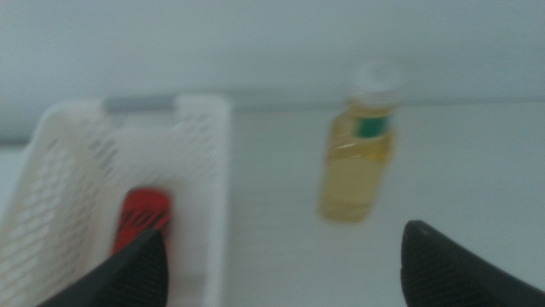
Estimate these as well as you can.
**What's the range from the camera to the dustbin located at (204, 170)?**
That's 46.4 centimetres.

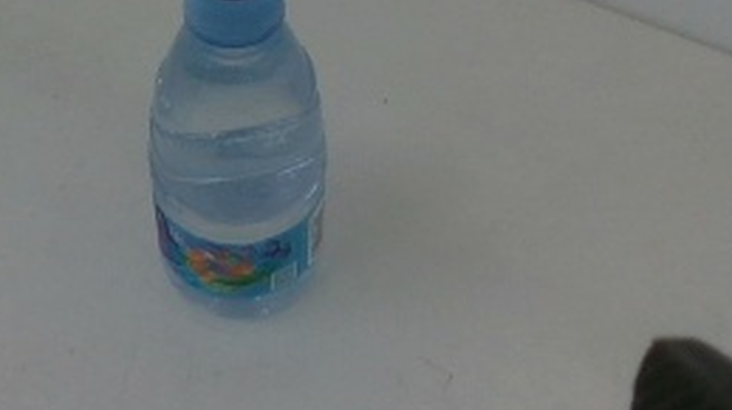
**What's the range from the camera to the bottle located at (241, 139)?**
That's 42.3 centimetres.

